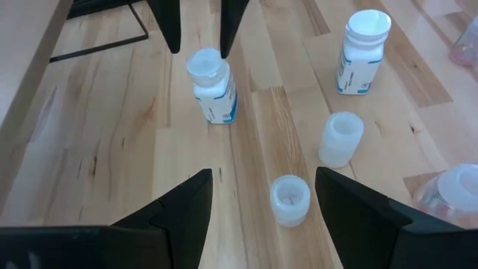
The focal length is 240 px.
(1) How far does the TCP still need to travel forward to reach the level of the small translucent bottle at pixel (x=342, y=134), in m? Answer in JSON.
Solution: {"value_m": 0.097}
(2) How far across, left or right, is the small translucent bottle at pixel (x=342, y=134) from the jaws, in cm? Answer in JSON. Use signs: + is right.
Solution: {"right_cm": 7.5}
